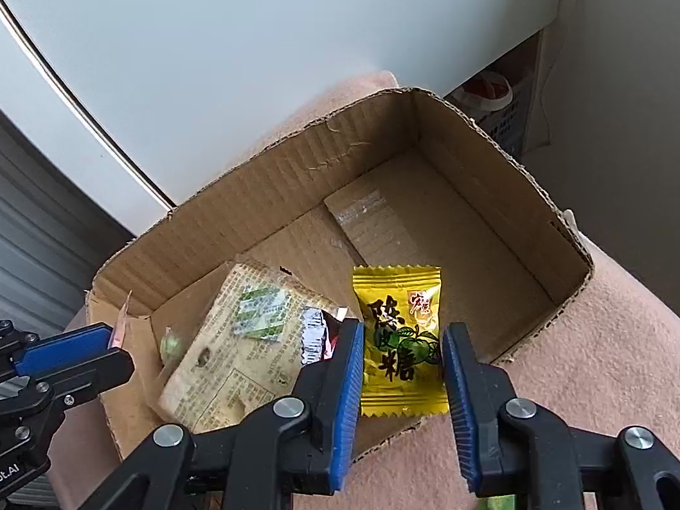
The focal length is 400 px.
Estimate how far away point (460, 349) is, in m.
0.102
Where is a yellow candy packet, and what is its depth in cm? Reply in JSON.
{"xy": [397, 333], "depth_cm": 11.6}
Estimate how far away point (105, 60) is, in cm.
18.7
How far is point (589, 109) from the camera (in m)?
0.644
